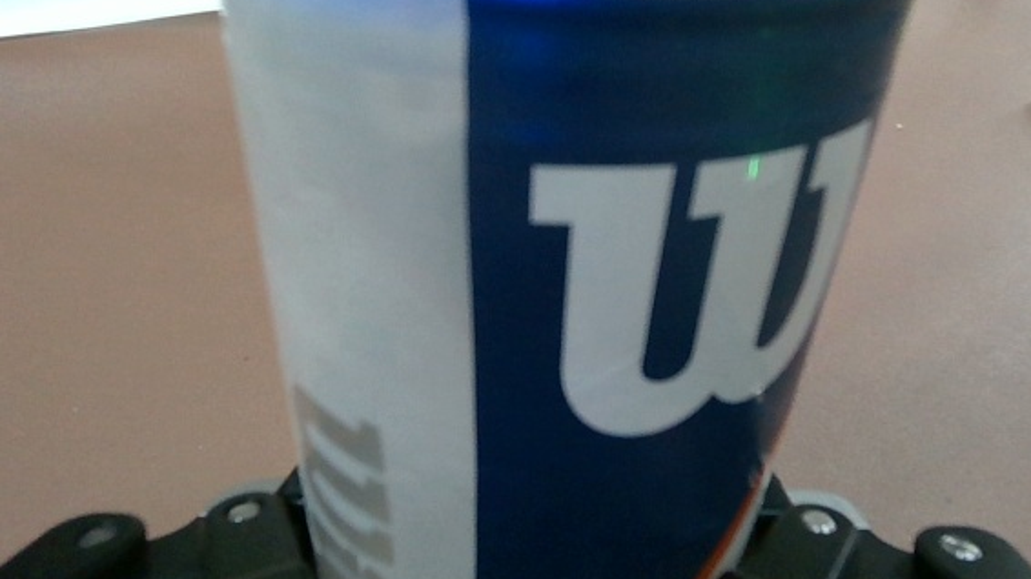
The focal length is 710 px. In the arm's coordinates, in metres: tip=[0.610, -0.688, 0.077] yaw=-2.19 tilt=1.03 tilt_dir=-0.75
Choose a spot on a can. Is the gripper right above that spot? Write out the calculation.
Can: at (549, 266)
Where the gripper would land: (544, 465)
Gap right in the image ≈ -0.014 m
Gap up in the image ≈ -0.042 m (as if seen from straight overhead; perspective puts the point's pixel above the landing spot)
Image right, in the arm's axes = (cos(yaw), sin(yaw)) = (cos(-2.19), sin(-2.19)) = (-0.580, -0.814)
Image up, in the arm's axes = (-sin(yaw), cos(yaw)) = (0.814, -0.580)
Move = gap right × image right + gap up × image up = -0.014 × (-0.580, -0.814) + (-0.042) × (0.814, -0.580) = (-0.026, 0.036) m
Goal = tip + move = (0.610, -0.688) + (-0.026, 0.036) = (0.584, -0.652) m
Distance to move = √((-0.026)² + 0.036²) = 0.044 m
Lined up (within 0.02 m)? 0.044 ≥ 0.02, so no
